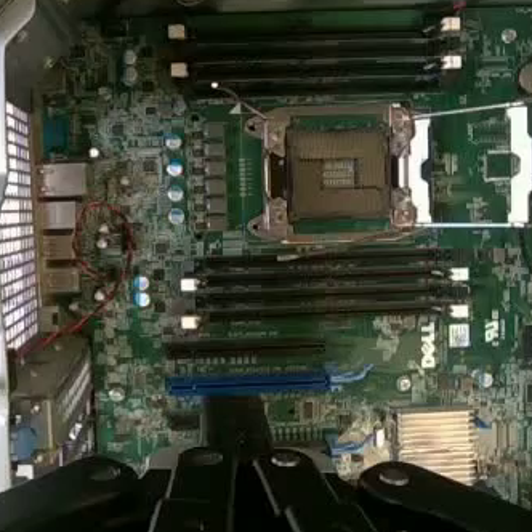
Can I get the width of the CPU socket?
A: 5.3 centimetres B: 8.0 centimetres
B
